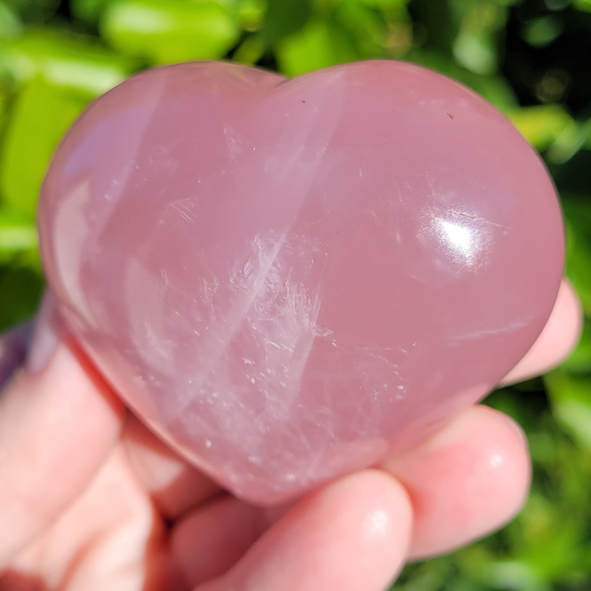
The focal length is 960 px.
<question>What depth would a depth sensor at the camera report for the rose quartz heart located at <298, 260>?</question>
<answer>approximately 124mm</answer>
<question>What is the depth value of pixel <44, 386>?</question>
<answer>approximately 145mm</answer>
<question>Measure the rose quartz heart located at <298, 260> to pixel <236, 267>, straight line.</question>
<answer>approximately 8mm</answer>
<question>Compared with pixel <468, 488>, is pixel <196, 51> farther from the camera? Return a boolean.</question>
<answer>true</answer>
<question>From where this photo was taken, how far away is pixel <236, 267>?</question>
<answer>approximately 125mm</answer>
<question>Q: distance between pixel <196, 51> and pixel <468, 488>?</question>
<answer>approximately 88mm</answer>
